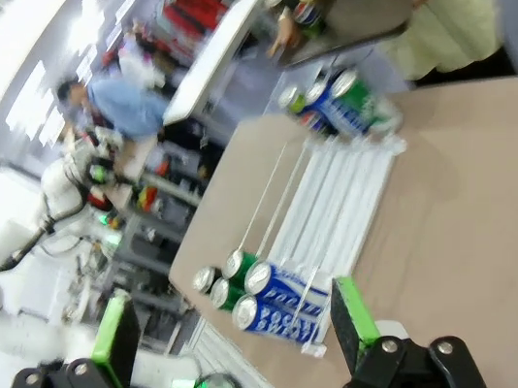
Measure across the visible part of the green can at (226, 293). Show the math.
Actual size ≈ 4.6 cm
Endpoints: (218, 309), (232, 284)
Size in the image = √((232 - 218)² + (309 - 284)²) = 29 px
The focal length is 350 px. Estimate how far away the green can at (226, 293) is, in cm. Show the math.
Distance = focal length × actual size / size in the image = 350 × 4.6 / 29 = 55.5 cm
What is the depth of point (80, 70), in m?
3.81
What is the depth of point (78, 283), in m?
2.42
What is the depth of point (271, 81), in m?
3.33
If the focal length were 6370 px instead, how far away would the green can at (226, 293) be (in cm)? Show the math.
Distance = focal length × actual size / size in the image = 6370 × 4.6 / 29 = 1010.4 cm
